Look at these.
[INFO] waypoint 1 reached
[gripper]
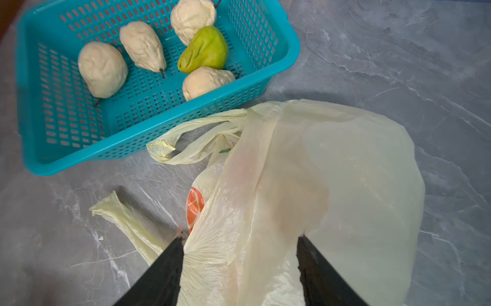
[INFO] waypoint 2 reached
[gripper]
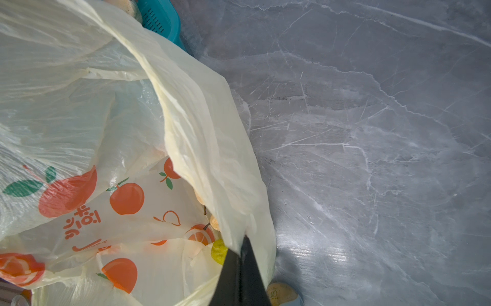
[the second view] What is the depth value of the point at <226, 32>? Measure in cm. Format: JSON {"answer_cm": 33.6}
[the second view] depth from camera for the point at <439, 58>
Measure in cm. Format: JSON {"answer_cm": 24.5}
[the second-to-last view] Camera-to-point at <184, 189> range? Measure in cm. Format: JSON {"answer_cm": 28.5}
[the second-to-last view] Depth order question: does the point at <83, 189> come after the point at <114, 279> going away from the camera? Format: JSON {"answer": true}
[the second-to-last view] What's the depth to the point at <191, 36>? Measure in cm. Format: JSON {"answer_cm": 31.4}
